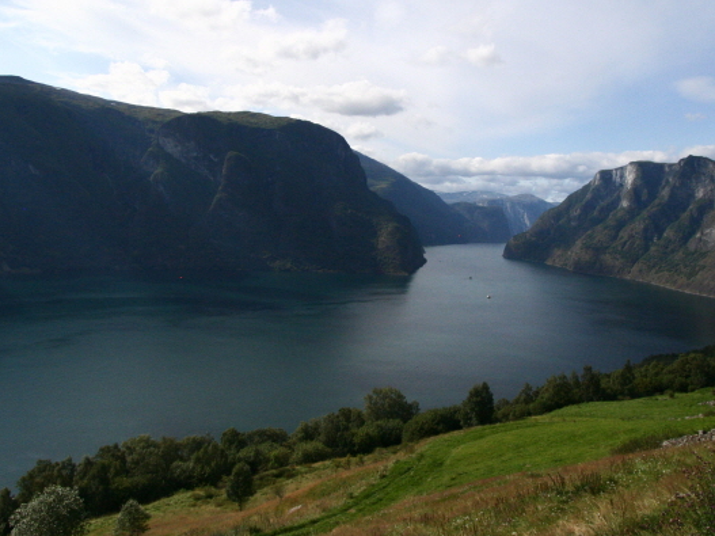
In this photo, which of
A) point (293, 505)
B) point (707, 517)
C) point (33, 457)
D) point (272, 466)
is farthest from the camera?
point (33, 457)

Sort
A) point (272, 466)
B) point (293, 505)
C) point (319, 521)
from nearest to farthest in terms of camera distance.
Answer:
point (319, 521), point (293, 505), point (272, 466)

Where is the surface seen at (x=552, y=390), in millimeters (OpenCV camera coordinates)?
(21444, 13364, 55825)

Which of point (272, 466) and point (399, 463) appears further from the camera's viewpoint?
point (272, 466)

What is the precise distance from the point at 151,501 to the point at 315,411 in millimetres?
29400

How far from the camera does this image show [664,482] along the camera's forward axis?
9.20 m

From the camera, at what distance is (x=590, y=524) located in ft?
24.4

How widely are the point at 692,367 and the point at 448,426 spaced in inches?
1199

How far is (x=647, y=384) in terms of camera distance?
54089 mm

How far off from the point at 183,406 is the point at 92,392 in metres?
15.8

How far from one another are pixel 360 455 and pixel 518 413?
16.6 metres

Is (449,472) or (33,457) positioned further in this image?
(33,457)

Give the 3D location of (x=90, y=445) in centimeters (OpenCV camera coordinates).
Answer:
(-3080, 2086, 6682)

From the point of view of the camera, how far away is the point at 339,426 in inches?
2260

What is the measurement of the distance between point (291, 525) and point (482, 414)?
33.3m

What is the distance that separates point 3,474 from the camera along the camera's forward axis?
60.7m

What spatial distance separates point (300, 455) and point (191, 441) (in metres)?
13.9

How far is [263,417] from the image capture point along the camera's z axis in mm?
74936

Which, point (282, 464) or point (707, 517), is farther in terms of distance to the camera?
point (282, 464)

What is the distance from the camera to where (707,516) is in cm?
550

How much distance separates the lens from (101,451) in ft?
186

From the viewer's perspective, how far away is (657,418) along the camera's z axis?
2975 centimetres

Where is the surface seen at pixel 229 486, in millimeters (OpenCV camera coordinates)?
(-8700, 15496, 39486)
